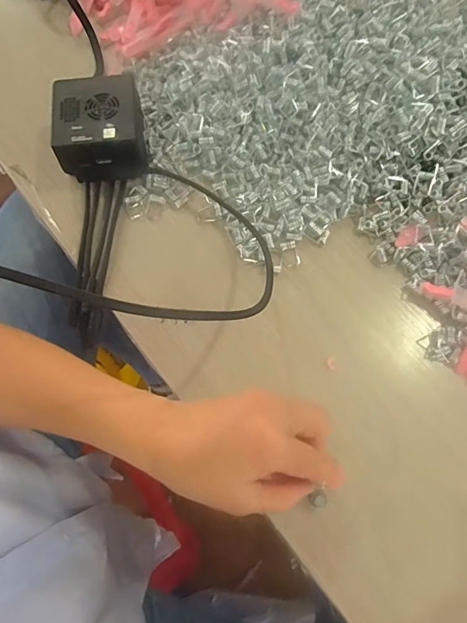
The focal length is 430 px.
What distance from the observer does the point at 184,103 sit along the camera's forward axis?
414mm

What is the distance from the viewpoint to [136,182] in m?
0.398

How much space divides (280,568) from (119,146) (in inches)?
38.12

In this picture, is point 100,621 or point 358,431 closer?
point 100,621

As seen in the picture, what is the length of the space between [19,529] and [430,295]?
1.139ft

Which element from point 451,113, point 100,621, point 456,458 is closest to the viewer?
point 100,621

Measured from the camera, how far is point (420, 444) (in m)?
0.328

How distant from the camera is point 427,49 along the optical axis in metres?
0.384

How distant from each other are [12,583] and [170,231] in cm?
28.1

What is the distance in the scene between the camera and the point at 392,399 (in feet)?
1.122

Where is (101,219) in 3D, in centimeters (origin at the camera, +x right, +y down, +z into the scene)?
(-12.1, -8.4, 39.4)

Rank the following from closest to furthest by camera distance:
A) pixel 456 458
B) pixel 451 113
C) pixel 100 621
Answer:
pixel 100 621 → pixel 456 458 → pixel 451 113

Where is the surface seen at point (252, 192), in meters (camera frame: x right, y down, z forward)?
(0.017, -0.109, 0.391)

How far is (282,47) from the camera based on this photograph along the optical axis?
403 millimetres

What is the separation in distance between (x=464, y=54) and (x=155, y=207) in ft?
1.016

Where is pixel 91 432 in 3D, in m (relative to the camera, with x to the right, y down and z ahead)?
(-0.088, 0.075, 0.266)

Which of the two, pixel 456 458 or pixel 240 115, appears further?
pixel 240 115

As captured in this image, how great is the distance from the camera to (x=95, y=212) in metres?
0.395

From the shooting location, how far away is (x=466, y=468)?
0.321 meters

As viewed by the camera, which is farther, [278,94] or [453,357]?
[278,94]

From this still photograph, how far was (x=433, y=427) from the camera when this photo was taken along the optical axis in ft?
1.092

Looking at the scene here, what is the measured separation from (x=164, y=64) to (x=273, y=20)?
116mm

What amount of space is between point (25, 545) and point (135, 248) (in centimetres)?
23.9
